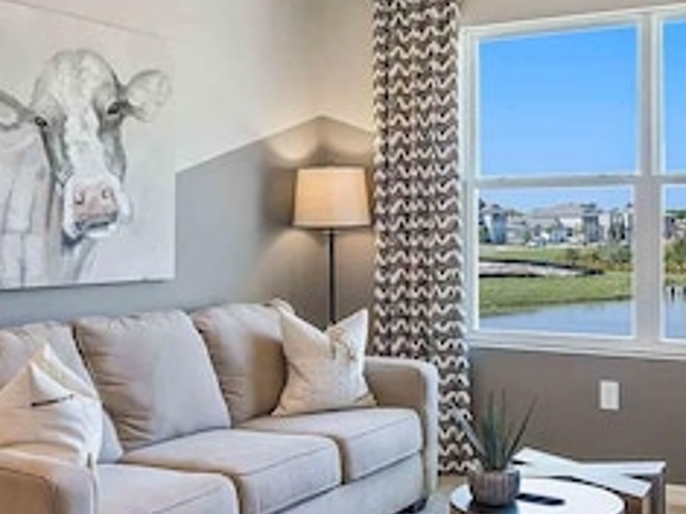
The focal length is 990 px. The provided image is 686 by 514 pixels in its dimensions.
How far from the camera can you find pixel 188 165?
4.40 m

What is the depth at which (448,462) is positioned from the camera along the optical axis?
15.9ft

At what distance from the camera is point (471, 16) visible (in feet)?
15.8

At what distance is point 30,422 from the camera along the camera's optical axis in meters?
2.78

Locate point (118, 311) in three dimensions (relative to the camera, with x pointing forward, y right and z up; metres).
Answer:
(4.03, -0.91, -0.22)

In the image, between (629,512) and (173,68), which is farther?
(173,68)

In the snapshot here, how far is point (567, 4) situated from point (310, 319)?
2.00 meters

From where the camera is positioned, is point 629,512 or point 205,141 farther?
point 205,141

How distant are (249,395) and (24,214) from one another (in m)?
1.12

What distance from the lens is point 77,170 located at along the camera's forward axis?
149 inches

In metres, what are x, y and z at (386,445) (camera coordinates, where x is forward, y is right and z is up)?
(3.80, 0.17, -0.73)

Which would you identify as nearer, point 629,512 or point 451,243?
point 629,512

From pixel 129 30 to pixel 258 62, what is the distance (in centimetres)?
91

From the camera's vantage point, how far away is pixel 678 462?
170 inches

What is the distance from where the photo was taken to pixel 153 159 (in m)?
4.15

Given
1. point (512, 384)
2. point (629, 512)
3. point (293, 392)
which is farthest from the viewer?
point (512, 384)

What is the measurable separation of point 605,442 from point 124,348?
226cm

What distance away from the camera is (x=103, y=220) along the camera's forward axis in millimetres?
3906

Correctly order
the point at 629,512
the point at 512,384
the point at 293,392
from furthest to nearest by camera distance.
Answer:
the point at 512,384 → the point at 293,392 → the point at 629,512

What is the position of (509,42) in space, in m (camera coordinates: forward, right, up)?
(4.86, 0.81, 1.04)

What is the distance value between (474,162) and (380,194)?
1.61 feet

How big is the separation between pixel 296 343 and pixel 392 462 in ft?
2.10

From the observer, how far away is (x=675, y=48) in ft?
14.5
